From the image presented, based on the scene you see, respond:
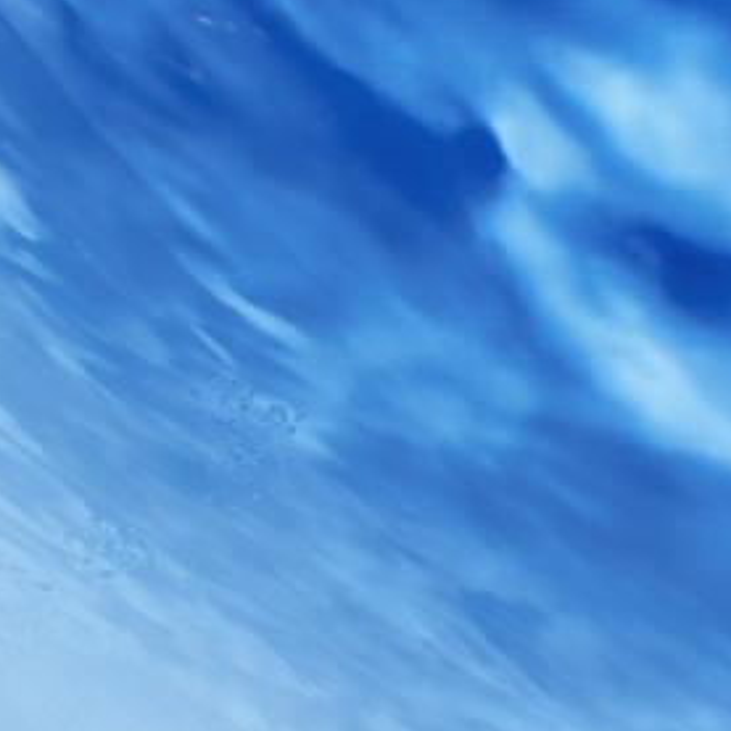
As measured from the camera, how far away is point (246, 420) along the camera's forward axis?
1520 cm

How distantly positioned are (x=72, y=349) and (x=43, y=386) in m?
2.71

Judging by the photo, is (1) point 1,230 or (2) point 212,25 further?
(1) point 1,230

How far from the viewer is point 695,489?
405 inches

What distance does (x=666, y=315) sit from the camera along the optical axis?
8673 mm

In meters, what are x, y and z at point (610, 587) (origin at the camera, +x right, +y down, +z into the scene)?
(3.84, 3.46, 12.84)

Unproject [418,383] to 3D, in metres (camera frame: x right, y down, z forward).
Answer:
(0.76, 0.27, 11.76)

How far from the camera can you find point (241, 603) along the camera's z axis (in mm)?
22939

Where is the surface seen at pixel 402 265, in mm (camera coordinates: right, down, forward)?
(469, -1195, 10246)

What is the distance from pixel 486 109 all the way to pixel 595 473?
17.2ft

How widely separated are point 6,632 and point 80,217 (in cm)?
4369

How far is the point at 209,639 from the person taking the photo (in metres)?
27.5

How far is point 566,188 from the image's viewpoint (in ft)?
27.1

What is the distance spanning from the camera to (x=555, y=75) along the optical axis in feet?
24.6

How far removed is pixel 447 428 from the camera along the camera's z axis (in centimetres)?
1215

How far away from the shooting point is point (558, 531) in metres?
12.5

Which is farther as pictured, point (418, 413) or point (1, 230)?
point (1, 230)

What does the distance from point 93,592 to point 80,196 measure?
21876 millimetres

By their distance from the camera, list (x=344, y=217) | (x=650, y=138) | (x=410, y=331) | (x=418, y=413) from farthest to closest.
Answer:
(x=418, y=413)
(x=410, y=331)
(x=344, y=217)
(x=650, y=138)

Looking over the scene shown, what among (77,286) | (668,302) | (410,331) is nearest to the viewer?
(668,302)

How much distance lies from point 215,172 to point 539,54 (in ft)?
15.9

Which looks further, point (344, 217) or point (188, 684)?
point (188, 684)

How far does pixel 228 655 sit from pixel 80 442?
10.9 m
